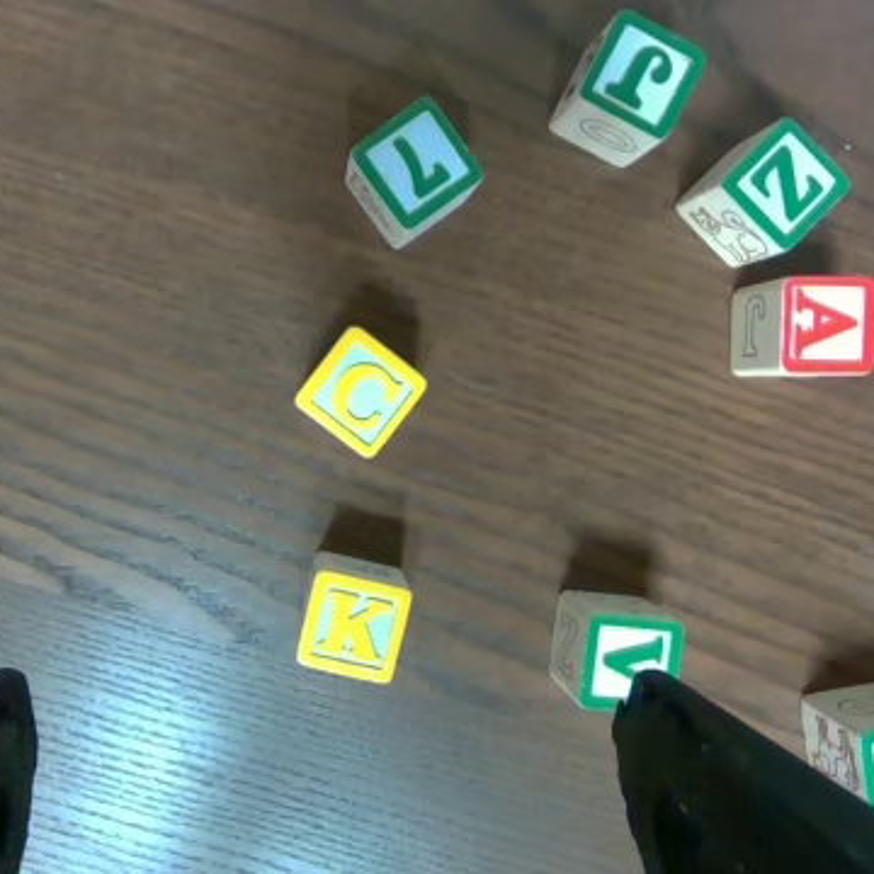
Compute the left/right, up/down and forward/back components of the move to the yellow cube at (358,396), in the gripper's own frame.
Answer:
1.2 cm right, then 2.1 cm down, then 14.8 cm forward.
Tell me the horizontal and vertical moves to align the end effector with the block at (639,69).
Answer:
9.6 cm right, then 6.8 cm up.
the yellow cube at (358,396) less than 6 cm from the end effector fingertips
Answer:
No.
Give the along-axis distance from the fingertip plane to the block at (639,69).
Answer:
About 18.9 cm.
